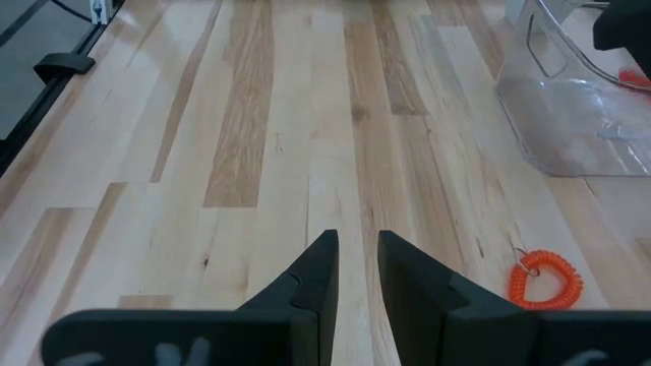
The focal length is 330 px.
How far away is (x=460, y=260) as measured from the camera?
254mm

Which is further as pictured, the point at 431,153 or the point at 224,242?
the point at 431,153

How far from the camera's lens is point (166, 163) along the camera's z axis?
304mm

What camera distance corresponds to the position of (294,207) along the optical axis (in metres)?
0.28

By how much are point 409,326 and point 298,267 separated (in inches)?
1.15

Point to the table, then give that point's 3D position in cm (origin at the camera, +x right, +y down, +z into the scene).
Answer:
[244,153], at (-7.8, -3.1, 31.3)

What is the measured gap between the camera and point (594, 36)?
0.725ft

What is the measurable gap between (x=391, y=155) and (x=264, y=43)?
23.5cm

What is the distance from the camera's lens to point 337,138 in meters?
0.33

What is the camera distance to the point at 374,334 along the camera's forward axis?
221mm

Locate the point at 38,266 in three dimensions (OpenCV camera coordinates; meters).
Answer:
(-0.215, 0.060, 0.243)

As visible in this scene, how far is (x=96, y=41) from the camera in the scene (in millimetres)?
420

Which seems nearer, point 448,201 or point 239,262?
point 239,262

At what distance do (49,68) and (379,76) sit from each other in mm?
381

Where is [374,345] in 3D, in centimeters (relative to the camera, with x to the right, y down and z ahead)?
(3.2, 10.6, 21.8)

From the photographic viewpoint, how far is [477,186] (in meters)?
0.30

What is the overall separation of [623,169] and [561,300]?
0.17m

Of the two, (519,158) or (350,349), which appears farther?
(519,158)
